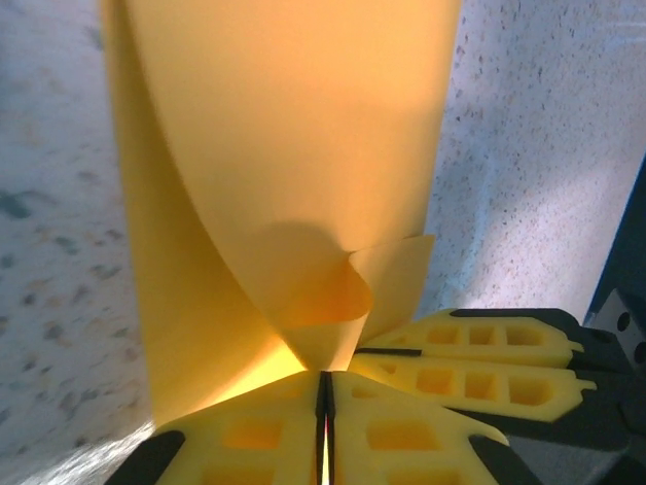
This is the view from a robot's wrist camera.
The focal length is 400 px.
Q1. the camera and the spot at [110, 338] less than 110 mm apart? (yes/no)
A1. yes

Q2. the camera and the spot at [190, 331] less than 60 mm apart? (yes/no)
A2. no

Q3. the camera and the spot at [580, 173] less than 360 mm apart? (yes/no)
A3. yes

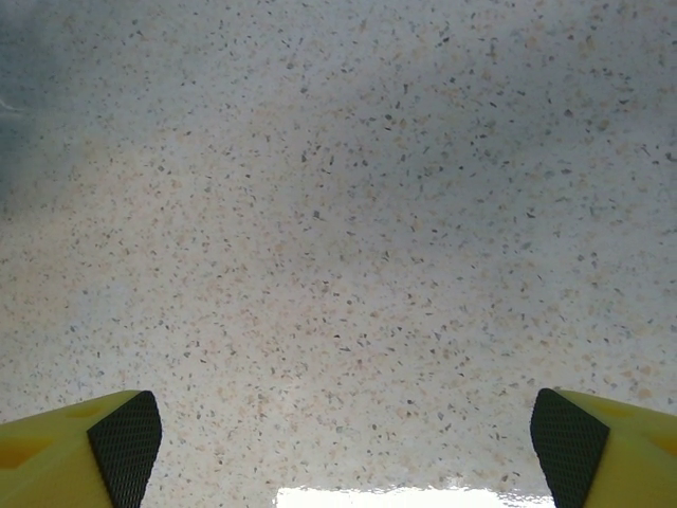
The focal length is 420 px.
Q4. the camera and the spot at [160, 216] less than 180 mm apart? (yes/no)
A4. no

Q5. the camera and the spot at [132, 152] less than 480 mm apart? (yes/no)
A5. yes

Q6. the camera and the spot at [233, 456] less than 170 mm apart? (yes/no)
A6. no

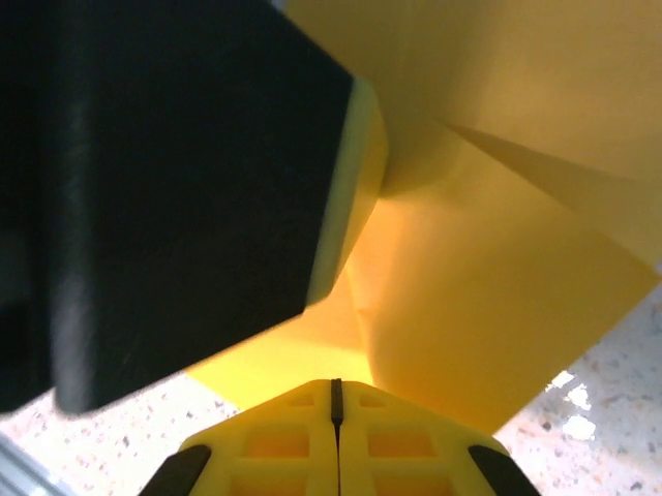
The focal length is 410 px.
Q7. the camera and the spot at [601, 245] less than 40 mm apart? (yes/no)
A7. no

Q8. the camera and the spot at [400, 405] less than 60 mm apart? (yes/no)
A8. no

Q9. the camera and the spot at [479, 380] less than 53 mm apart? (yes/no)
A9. no

